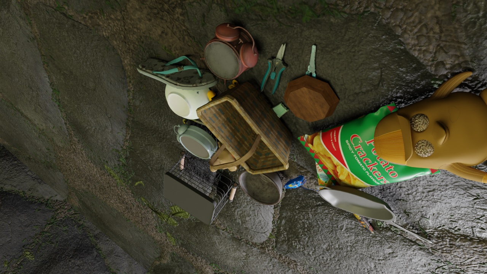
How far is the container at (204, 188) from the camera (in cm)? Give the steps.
Opposite edges: (171, 168), (224, 205)
Actual size ≈ 23.2 cm
Apparent size = √((224 − 171)² + (205 − 168)²) = 65 px
Focal length ≈ 350 px
Distance from the camera = focal length × actual size / apparent size = 350 × 23.2 / 65 = 124.9 cm
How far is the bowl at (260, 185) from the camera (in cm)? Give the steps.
Opposite edges: (239, 186), (282, 186)
Actual size ≈ 13.2 cm
Apparent size = 282 − 239 = 43 px
Distance from the camera = focal length × actual size / apparent size = 350 × 13.2 / 43 = 107.4 cm
